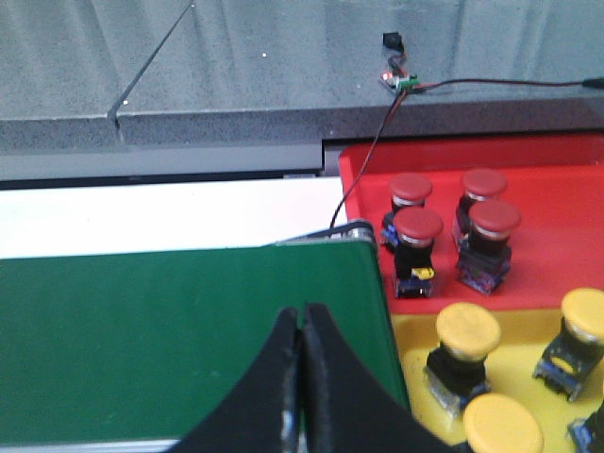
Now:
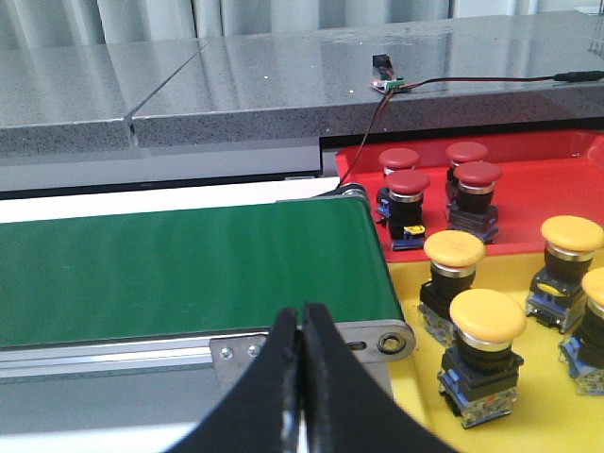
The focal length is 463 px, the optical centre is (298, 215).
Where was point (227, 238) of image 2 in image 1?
[223, 294]
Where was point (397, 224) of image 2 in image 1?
[405, 264]
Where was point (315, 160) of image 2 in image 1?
[317, 158]
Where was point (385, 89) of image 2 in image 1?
[397, 88]
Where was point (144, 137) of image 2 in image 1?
[131, 134]
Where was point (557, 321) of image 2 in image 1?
[566, 390]
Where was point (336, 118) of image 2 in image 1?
[341, 120]
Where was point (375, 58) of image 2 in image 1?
[385, 36]
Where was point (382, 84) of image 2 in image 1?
[394, 81]
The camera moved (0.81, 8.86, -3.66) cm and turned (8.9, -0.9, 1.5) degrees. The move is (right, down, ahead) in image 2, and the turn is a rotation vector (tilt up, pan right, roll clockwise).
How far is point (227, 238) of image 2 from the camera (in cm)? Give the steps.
Match in image 1: (223, 294)
Lens distortion: small
With the camera's turn undone = (223, 294) rotated by (-8.9, 0.9, -1.5) degrees = (231, 372)
Parallax in y = 372 - 238 = 134 px
Pixels from centre = 372 - 215 = 157 px
Depth = (focal length · move down - pixels from centre · move ahead) / parallax = (463 · 8.86 - 157 · (-3.66)) / 134 = (4102.18 - (-574.62)) / 134 = 4676.8 / 134 = 34.9 cm
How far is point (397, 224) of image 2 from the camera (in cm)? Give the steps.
Match in image 1: (405, 264)
Lens distortion: small
With the camera's turn undone = (405, 264) rotated by (-8.9, 0.9, -1.5) degrees = (418, 336)
Parallax in y = 336 - 224 = 112 px
Pixels from centre = 336 - 215 = 121 px
Depth = (focal length · move down - pixels from centre · move ahead) / parallax = (463 · 8.86 - 121 · (-3.66)) / 112 = (4102.18 - (-442.86)) / 112 = 4545.04 / 112 = 40.6 cm
